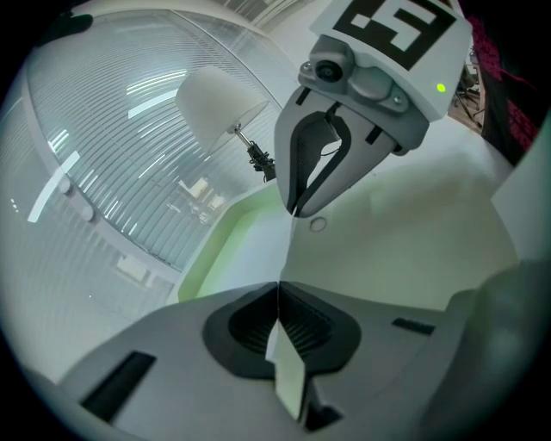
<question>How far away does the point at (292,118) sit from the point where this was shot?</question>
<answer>approximately 8.9 cm</answer>
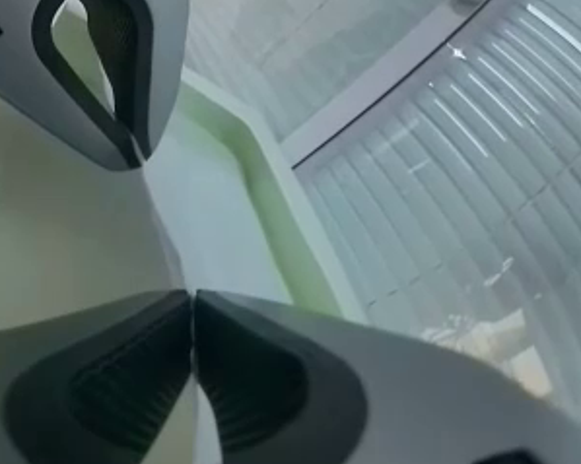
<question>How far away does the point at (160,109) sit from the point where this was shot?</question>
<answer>approximately 11.2 cm</answer>
